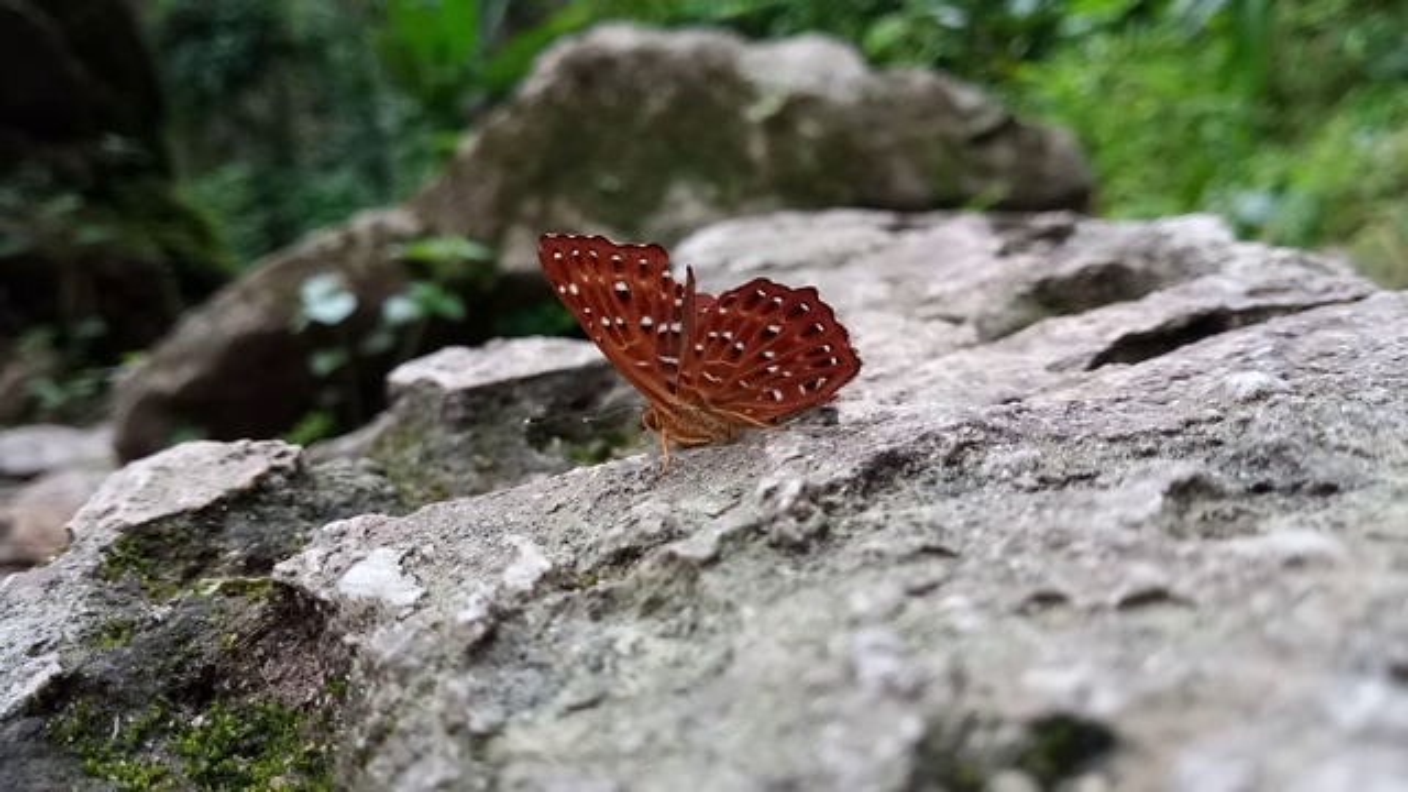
The camera is separated from the butterfly by 16.5cm.
